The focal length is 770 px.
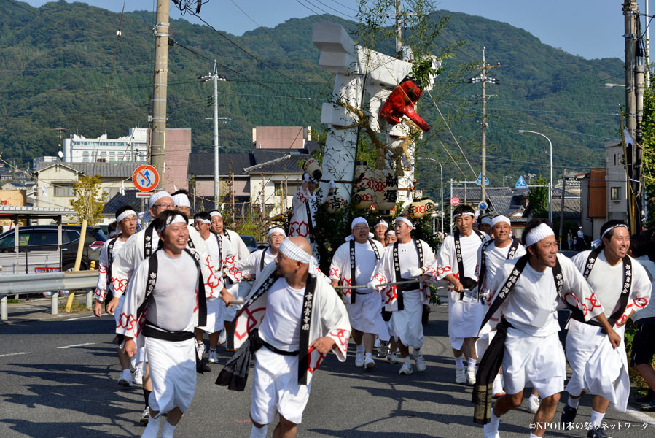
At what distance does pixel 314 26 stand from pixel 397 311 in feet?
18.8

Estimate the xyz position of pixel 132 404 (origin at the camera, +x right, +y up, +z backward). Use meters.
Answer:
(-2.06, -1.95, -8.09)

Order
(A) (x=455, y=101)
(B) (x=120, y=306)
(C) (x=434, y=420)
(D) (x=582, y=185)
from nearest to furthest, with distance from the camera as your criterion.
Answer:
(C) (x=434, y=420)
(B) (x=120, y=306)
(A) (x=455, y=101)
(D) (x=582, y=185)

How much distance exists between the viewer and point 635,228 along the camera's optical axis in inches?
586

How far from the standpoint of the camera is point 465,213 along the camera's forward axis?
997cm

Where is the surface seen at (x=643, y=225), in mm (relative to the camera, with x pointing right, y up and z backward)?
(6328, -139, -15406)

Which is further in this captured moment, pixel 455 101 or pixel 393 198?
pixel 455 101

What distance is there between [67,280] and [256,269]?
7734 mm

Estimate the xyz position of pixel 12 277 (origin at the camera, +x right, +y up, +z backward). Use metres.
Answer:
(-6.17, -1.15, -15.03)

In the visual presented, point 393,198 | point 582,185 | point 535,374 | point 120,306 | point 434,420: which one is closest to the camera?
point 535,374

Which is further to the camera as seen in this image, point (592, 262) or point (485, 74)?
point (485, 74)

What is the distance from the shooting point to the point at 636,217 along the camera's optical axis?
15430mm

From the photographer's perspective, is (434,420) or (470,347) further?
(470,347)

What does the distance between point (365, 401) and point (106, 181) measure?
62885 mm

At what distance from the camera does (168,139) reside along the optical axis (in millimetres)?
74188

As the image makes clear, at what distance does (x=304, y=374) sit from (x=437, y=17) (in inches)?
433

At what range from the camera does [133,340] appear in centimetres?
624

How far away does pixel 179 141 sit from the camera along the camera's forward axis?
74000mm

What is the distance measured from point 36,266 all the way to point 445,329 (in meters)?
10.7

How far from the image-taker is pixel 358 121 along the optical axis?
545 inches

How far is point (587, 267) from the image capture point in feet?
23.5

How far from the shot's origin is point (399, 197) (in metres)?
15.4

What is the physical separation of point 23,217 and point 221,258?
1508 cm
